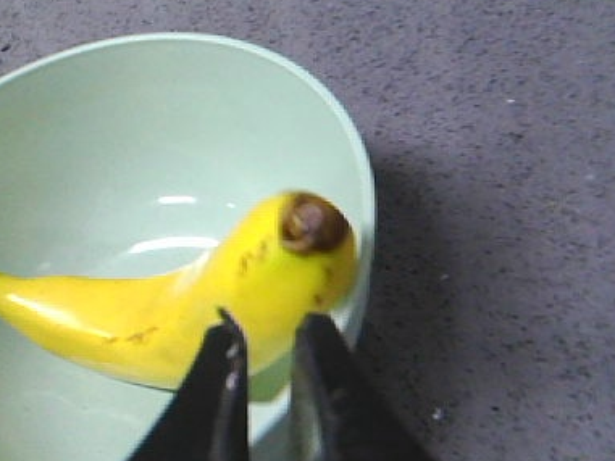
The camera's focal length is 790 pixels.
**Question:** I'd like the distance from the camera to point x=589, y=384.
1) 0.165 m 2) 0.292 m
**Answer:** 2

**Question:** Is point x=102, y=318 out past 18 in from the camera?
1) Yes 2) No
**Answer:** 2

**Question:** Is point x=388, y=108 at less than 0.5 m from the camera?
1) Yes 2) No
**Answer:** 1

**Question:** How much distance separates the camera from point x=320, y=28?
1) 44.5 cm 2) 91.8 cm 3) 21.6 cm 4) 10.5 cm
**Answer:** 1

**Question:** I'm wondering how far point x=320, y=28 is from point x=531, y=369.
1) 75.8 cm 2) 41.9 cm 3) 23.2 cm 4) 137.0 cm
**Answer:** 3

